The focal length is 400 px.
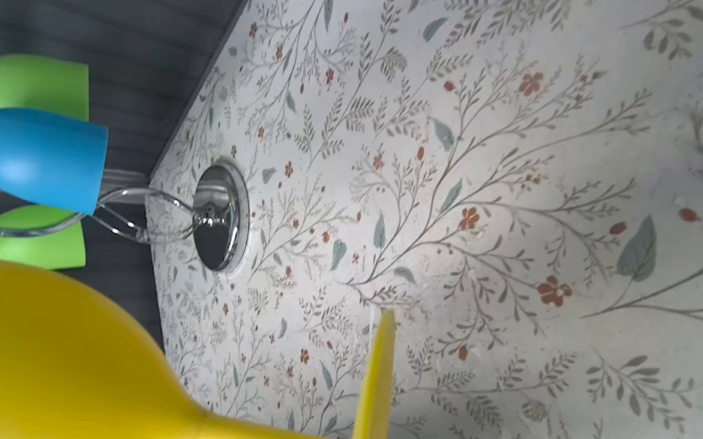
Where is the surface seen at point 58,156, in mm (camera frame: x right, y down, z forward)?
(-248, -48, 348)

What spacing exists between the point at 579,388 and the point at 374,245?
0.631 feet

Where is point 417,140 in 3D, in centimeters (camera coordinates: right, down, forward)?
(5.4, -5.9, 34.0)

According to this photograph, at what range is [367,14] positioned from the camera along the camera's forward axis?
392mm

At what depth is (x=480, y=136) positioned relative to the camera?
298mm

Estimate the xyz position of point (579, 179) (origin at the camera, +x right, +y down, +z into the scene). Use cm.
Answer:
(13.7, -2.2, 24.7)

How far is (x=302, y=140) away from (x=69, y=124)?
0.705 ft

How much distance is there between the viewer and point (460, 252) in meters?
0.303

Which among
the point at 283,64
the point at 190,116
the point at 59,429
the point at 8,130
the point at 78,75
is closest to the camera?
the point at 59,429

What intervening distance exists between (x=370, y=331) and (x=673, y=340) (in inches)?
8.80

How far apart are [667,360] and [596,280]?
0.167 ft

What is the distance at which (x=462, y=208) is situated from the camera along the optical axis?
0.305 metres

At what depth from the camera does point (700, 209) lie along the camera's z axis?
20.4 cm

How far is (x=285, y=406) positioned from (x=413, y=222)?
275 mm

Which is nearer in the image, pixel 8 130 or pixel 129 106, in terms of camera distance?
pixel 8 130

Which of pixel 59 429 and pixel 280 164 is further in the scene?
pixel 280 164

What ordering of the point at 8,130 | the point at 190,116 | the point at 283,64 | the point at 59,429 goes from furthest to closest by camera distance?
1. the point at 190,116
2. the point at 283,64
3. the point at 8,130
4. the point at 59,429

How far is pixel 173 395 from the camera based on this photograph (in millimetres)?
108

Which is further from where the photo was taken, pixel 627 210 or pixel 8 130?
pixel 8 130

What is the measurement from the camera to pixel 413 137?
1.126 feet

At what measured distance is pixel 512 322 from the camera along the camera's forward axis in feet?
0.882

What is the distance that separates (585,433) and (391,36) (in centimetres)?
31.8

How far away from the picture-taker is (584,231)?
242 millimetres
